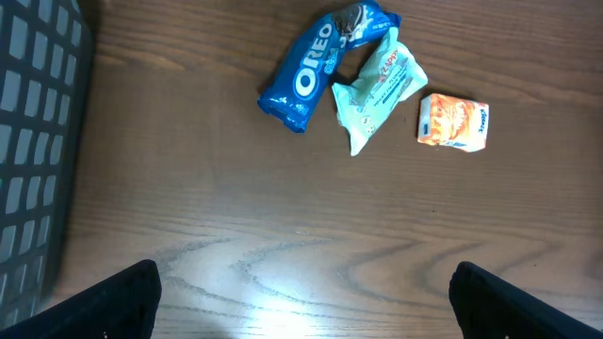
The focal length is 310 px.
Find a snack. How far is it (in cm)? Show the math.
Location: (453, 119)
Edge pixels: (420, 116), (486, 128)
Size in pixels = √((486 − 420)² + (128 − 116)²) = 67 px
Actual size ≈ 7.5 cm
Depth = focal length × actual size / size in pixels = 310 × 7.5 / 67 = 34.7 cm
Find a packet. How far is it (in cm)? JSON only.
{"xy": [356, 24], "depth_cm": 31.7}
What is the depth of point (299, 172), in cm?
35.2
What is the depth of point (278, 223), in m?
0.35
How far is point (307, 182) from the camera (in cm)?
35.3
